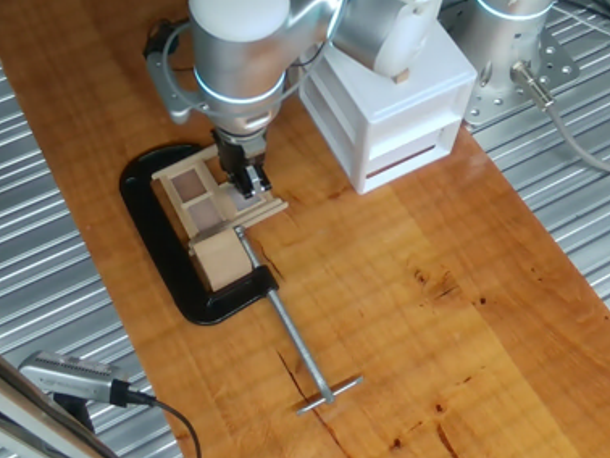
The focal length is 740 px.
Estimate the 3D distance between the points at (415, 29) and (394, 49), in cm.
2.8
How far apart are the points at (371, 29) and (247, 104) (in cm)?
15.8
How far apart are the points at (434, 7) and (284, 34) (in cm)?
15.3
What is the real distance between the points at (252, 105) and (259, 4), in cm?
16.6
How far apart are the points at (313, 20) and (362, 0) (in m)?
0.052
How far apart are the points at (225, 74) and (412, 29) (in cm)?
19.4
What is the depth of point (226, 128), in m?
0.856
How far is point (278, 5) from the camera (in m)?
0.682
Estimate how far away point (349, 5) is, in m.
0.756
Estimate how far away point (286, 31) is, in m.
0.728
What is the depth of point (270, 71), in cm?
76.9
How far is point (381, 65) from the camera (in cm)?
77.3
